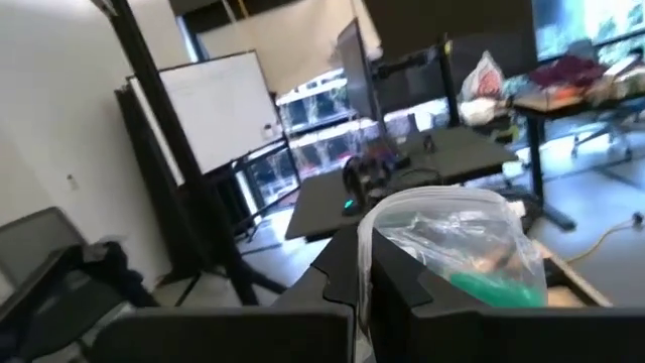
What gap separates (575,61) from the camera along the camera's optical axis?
6.816ft

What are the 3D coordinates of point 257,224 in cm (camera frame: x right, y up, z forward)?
(-80.4, -47.2, 368.7)

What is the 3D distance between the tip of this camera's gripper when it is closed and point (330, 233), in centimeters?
99.1

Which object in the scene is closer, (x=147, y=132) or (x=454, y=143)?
(x=454, y=143)

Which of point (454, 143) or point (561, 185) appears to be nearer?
point (454, 143)

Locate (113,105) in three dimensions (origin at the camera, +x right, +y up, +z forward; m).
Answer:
(-1.939, 0.694, 2.910)

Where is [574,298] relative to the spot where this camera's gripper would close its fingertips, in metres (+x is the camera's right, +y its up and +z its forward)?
(0.519, -0.232, 0.586)

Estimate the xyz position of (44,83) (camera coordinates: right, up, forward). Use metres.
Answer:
(-2.150, 0.751, 2.444)

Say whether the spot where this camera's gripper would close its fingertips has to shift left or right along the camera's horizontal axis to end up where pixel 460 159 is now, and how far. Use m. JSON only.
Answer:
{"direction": "right", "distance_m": 0.438}

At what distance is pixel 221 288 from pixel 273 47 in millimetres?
2394

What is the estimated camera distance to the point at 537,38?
127.13 inches

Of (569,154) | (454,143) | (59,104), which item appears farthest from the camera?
(569,154)

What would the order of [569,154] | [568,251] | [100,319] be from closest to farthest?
1. [100,319]
2. [568,251]
3. [569,154]

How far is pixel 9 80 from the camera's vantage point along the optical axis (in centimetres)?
224.4

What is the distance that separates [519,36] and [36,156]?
4.200 meters

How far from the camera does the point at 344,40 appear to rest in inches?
49.35

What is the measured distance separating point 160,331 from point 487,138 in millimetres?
1344

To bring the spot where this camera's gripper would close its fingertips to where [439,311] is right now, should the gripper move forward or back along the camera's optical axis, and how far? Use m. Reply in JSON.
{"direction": "back", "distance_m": 0.053}

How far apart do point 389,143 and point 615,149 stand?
9.464 ft

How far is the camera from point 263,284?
78.7cm

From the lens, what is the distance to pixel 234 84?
10.264 ft

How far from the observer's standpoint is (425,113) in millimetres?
3124

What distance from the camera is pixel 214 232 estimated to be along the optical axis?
2.392 feet

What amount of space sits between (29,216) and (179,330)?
291.6 centimetres

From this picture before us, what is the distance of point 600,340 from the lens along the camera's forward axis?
3.6 centimetres

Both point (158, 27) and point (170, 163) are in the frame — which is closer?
point (170, 163)

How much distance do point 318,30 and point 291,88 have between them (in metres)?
0.633
